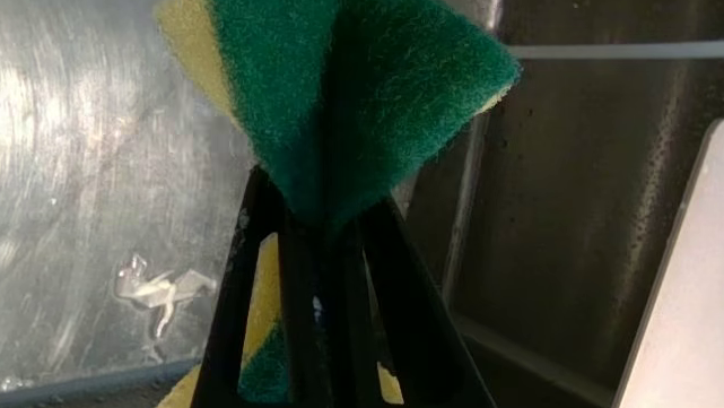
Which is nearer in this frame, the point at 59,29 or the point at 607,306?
the point at 59,29

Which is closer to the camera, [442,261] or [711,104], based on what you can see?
[711,104]

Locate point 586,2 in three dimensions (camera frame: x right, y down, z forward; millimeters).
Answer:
(163, -149, 576)

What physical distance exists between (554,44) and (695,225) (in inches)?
7.67

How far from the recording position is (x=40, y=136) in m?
0.397

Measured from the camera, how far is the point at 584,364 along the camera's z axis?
594 millimetres

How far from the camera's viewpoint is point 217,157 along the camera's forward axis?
48.8cm

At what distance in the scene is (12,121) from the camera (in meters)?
0.384

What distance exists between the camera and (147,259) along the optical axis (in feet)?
1.511

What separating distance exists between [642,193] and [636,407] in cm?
16.3

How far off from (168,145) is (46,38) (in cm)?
10.2

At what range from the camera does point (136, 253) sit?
1.489 ft

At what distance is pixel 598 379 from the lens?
1.928 ft

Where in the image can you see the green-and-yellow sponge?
(332, 80)

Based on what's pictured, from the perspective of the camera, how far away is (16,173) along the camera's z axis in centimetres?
39.1

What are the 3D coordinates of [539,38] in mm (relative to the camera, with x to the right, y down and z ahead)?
(136, -129, 604)

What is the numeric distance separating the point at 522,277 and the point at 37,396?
387mm

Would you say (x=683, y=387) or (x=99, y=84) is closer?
(x=99, y=84)
